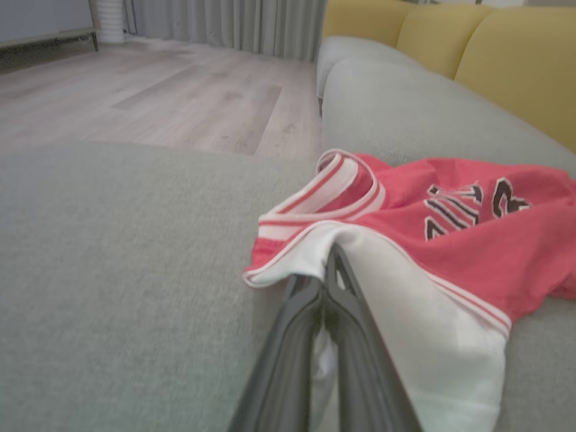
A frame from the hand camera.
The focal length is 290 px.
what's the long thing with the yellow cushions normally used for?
Sitting or lounging

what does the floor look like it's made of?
Wood or wood-look planks

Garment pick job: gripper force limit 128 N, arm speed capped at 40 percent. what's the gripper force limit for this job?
The gripper force limit is 128 N.

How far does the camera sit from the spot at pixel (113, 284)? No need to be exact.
169mm.

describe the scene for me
A gripper is reaching down to a red and white garment lying on a grey couch seat. The couch has yellow back cushions running along the right side. Behind it there's a light wood-look floor, a curtain and part of a low cabinet on legs.

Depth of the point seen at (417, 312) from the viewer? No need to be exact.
115mm.

